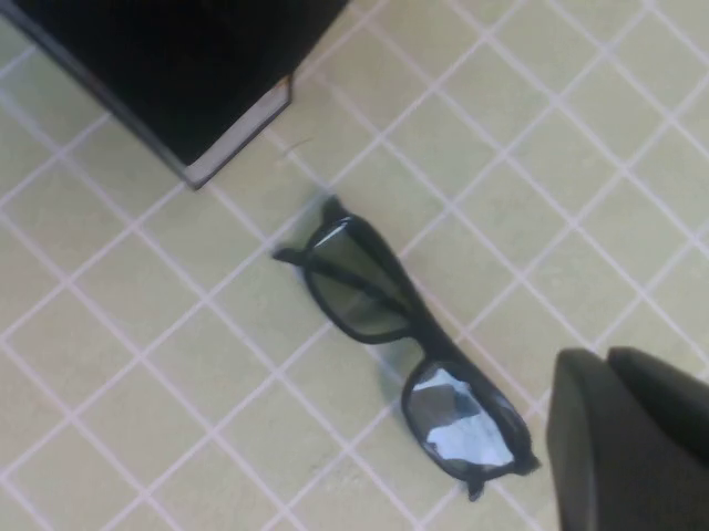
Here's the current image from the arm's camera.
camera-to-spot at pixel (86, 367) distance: 31 centimeters
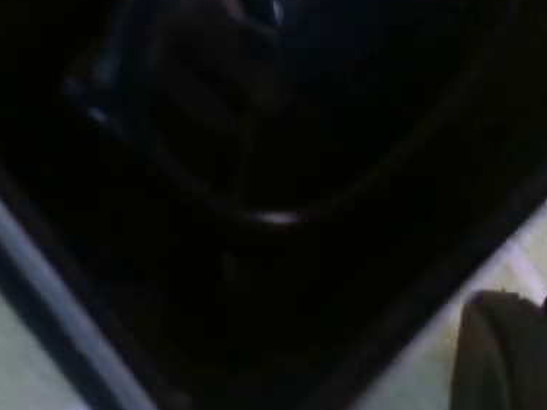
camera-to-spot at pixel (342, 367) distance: 8 centimeters
